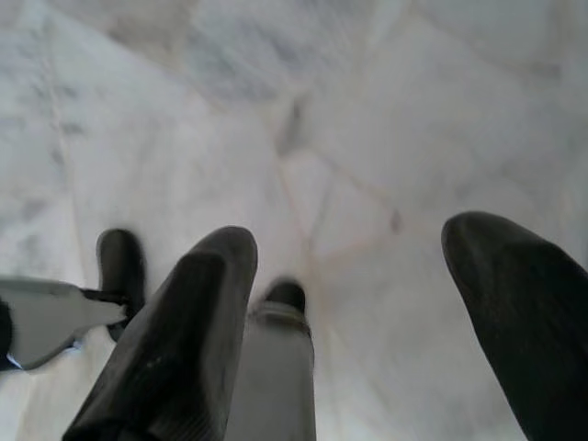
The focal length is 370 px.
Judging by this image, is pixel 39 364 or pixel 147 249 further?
pixel 147 249

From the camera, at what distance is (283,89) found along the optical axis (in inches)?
24.82

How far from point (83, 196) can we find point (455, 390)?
0.705 m

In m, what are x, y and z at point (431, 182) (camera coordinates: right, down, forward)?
(0.224, -0.060, 0.613)

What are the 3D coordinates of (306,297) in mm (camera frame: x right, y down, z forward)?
(18, 130, 616)

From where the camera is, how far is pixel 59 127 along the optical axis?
0.645 m

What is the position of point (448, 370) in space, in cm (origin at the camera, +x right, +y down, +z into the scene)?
(25.0, 24.8, 60.5)

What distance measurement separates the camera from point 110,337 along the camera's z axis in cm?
63.2

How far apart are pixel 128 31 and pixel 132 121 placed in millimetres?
160

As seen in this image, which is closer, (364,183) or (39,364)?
(39,364)

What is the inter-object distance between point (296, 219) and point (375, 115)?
0.715ft

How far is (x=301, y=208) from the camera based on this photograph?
0.622 m

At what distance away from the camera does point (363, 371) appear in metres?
0.611

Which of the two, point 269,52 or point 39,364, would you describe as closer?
point 39,364

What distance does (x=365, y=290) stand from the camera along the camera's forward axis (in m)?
0.614

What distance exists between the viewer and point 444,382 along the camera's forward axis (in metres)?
0.606

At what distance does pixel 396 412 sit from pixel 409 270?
23.4 cm

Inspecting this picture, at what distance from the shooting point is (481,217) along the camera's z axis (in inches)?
3.71

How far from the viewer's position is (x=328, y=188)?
62.1 centimetres

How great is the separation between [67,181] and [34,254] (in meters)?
0.139

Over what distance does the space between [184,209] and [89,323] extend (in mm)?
229
